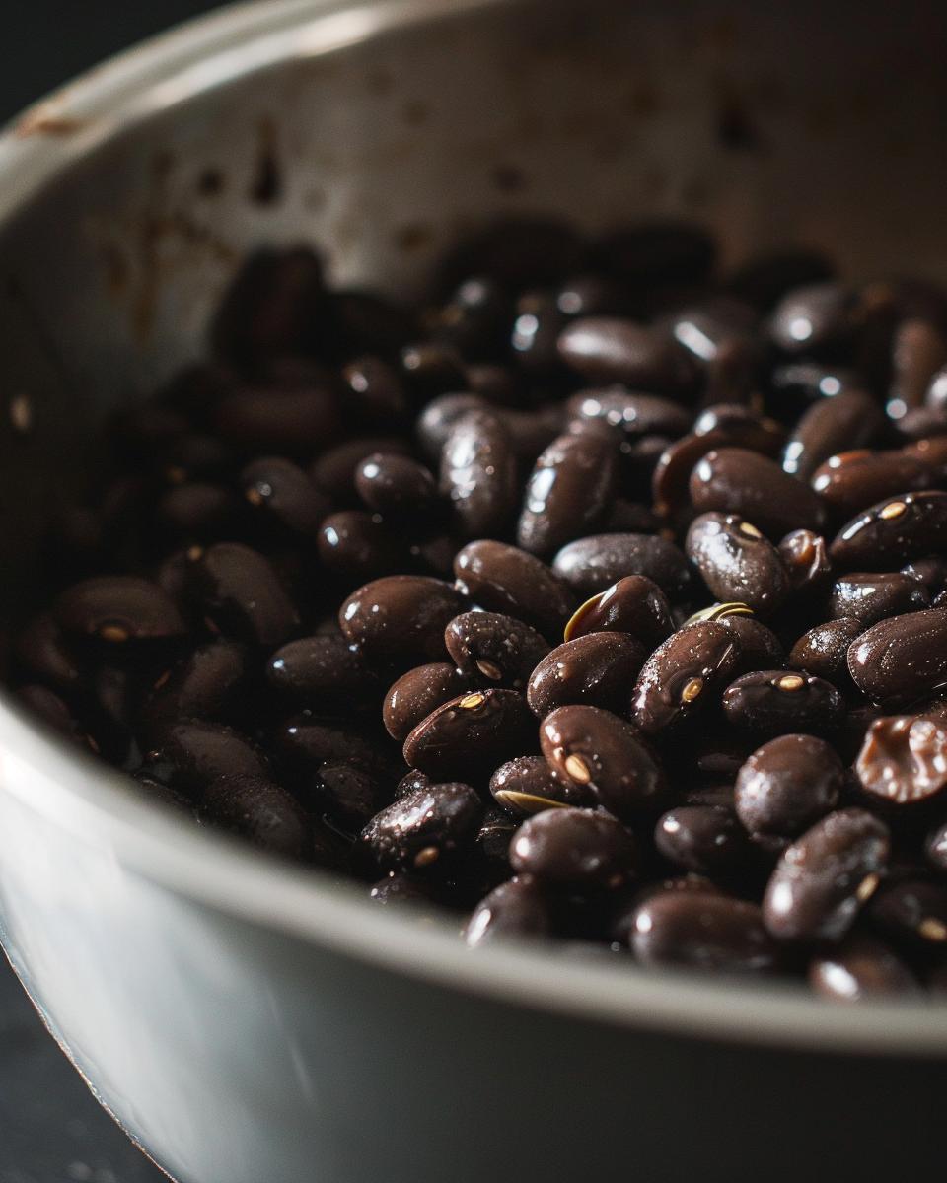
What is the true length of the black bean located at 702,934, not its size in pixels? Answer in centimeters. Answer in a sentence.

The object referred to as the black bean located at 702,934 is roughly 1.4 centimeters long.

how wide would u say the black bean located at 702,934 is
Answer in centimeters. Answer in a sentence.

The breadth of the black bean located at 702,934 is about 0.7 centimeters.

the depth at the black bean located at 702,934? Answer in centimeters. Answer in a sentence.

In this image, the depth of the black bean located at 702,934 is roughly 18.4 centimeters.

